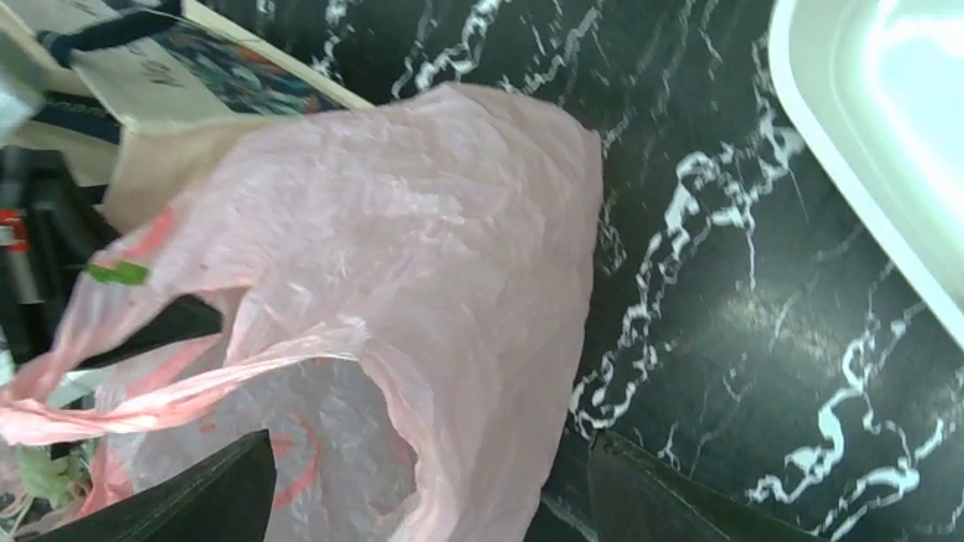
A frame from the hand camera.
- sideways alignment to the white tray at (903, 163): 9.9 in right.
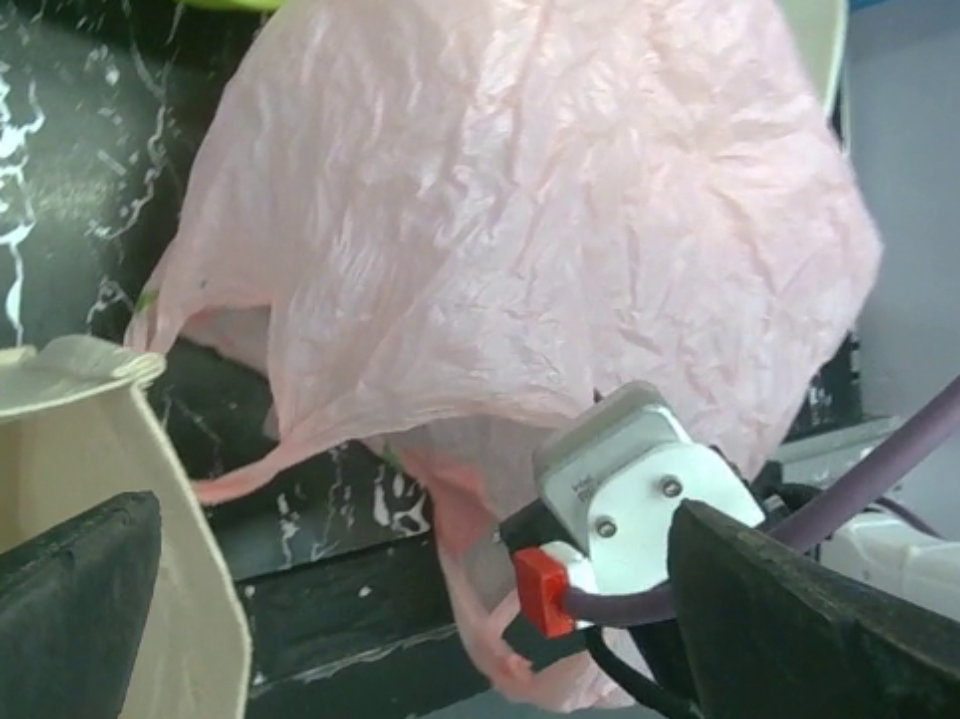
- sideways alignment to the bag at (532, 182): 1.9 in right.
